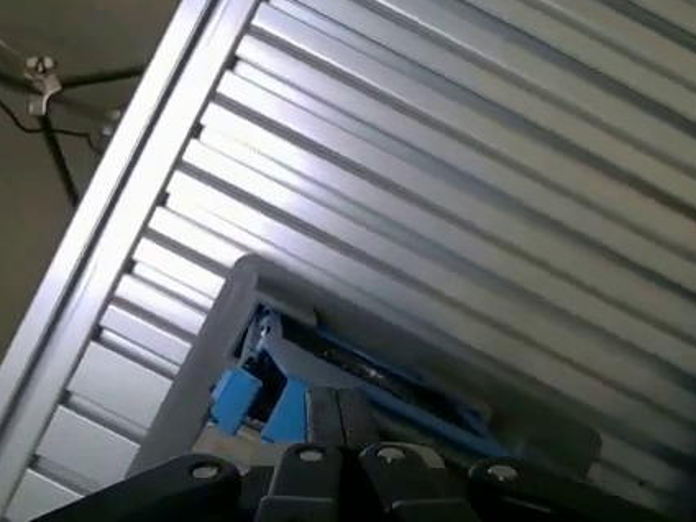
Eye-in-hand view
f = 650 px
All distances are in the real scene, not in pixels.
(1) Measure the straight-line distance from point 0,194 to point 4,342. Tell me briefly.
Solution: Roughly 10.8 inches in a straight line.
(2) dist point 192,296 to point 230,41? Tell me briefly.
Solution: 5.3 inches
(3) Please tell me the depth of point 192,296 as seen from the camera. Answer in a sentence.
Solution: It's roughly 13.3 inches from the lens.
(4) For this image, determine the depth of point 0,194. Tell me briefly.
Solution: Roughly 44.6 inches from the viewpoint.
